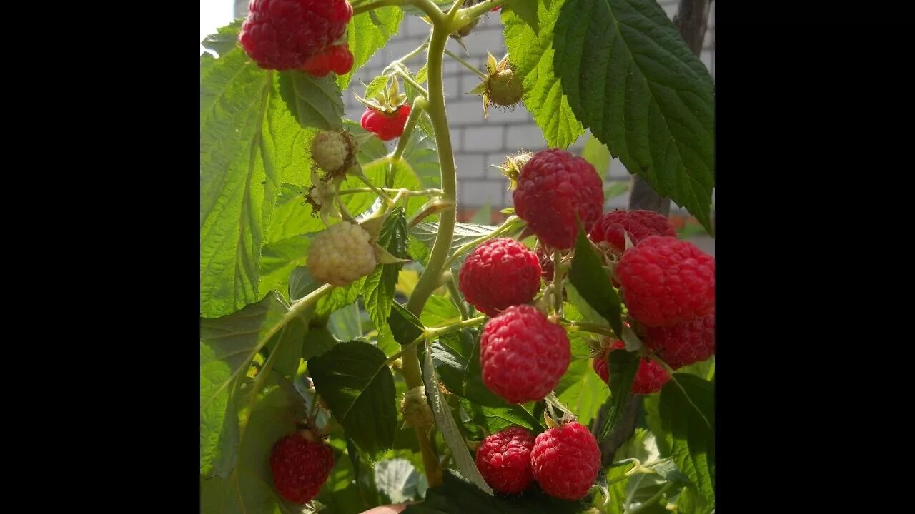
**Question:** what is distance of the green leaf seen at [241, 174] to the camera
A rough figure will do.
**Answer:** Roughly 325 mm

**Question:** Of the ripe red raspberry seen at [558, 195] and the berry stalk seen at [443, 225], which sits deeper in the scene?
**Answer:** The berry stalk

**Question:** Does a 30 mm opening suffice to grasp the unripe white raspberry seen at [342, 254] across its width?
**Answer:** Yes

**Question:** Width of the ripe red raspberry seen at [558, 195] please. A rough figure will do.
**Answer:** Roughly 20 mm

